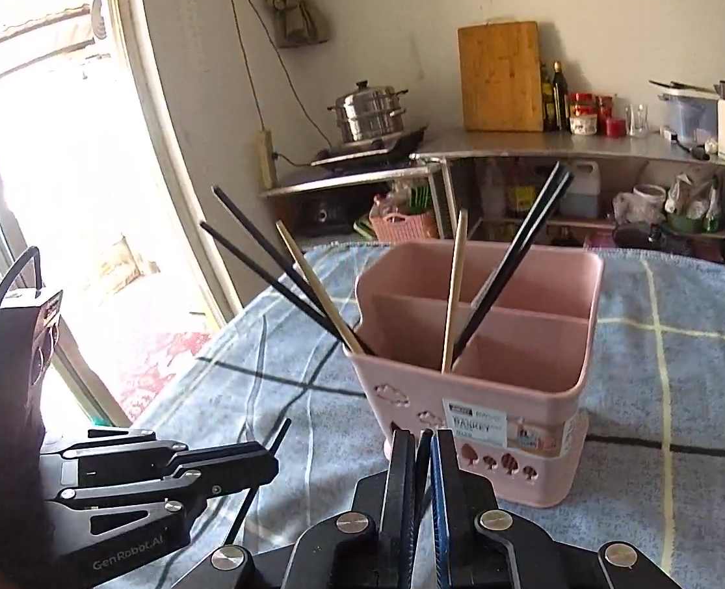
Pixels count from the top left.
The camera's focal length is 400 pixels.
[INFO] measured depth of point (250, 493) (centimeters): 29.1
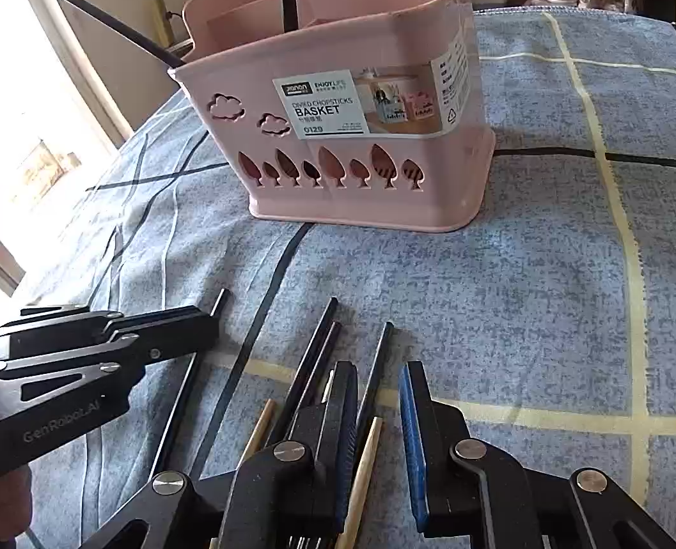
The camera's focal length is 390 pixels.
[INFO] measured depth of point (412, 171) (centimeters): 17.4
